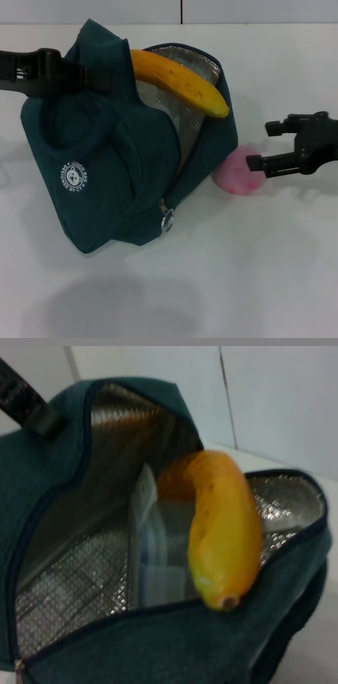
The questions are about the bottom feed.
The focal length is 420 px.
**Work out how far the lunch box seen at (153, 557) is from the camera's viewpoint. Measure in inches.**
11.3

**Say the depth of pixel (194, 396). Measure in inches.**
28.7

**Could you check if pixel (247, 544) is closer to the camera than 7.2 inches?**
no

**Tell me the distance from the camera to pixel (202, 360). Measure in inches.**
26.2

